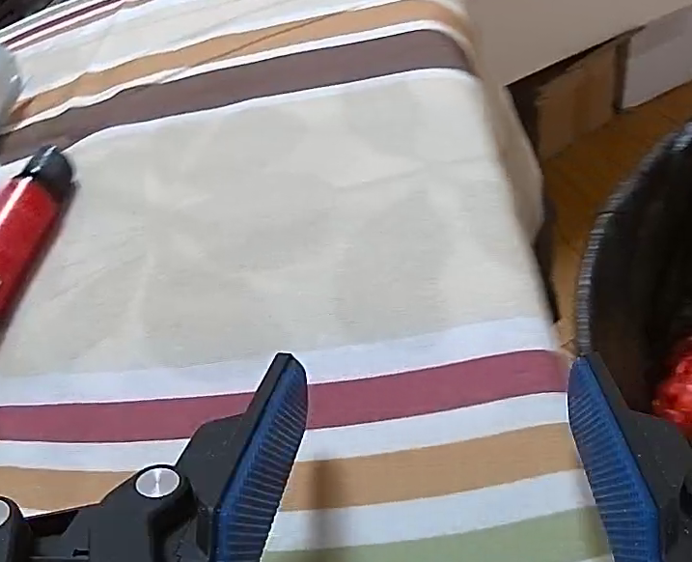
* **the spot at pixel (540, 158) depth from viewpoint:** 38.8 in
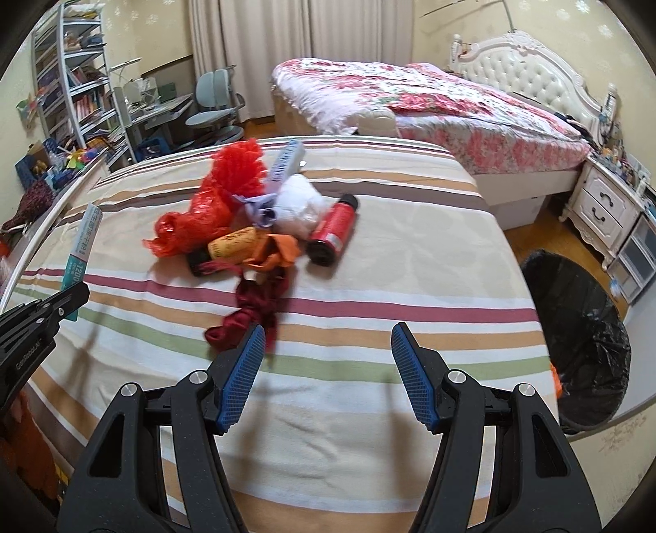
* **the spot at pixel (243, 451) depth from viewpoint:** 3.9 in
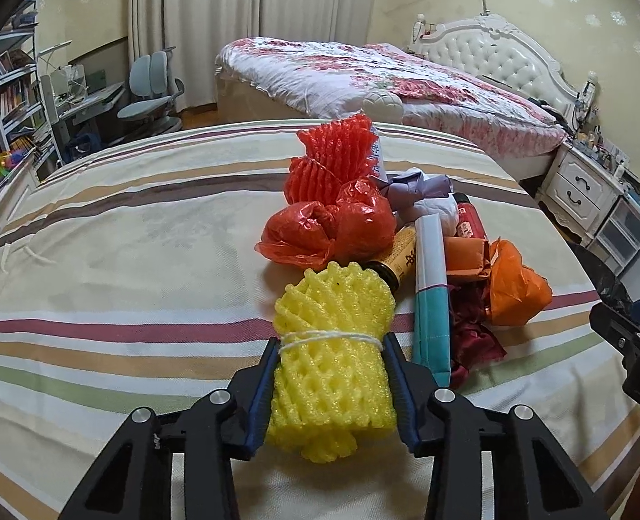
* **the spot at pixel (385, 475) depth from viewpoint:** 3.5 in
